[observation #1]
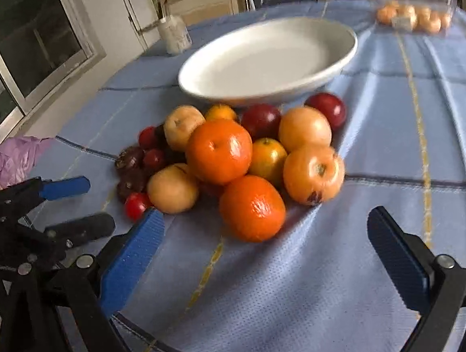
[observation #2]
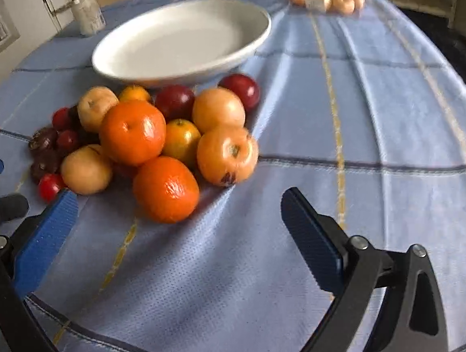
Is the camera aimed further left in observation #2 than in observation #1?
no

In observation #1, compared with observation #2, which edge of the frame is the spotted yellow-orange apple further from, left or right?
left

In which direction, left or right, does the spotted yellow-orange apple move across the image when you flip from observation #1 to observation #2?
left

